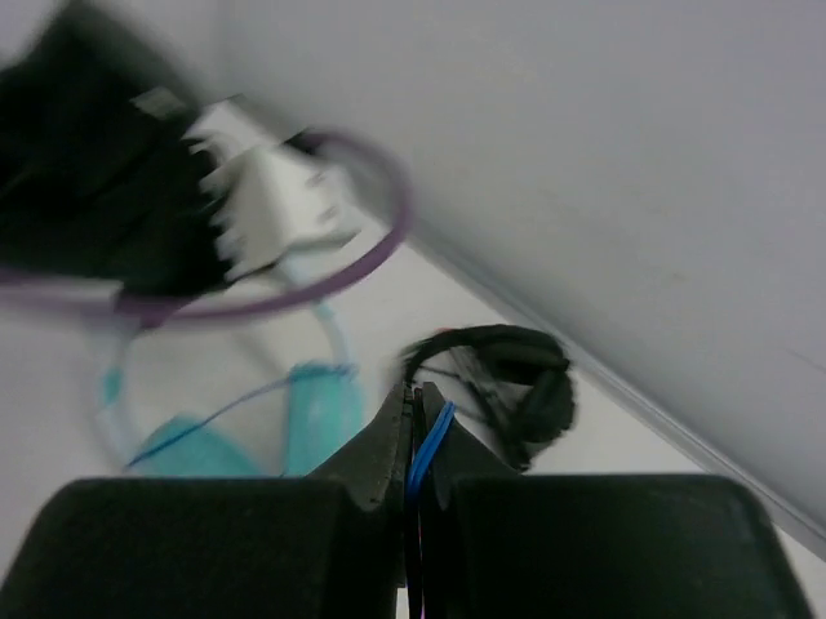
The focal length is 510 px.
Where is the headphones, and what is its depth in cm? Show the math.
Position in the image: (511, 368)
Edge pixels: (443, 330), (567, 430)
Size in pixels = √((567 − 443)² + (430 − 330)²) = 159 px
Physical size ≈ 15.7 cm
Distance = focal length × physical size ÷ size in pixels = 510 × 15.7 ÷ 159 = 50.4 cm
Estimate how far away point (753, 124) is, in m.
0.447
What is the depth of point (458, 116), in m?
0.615
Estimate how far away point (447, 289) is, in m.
0.639
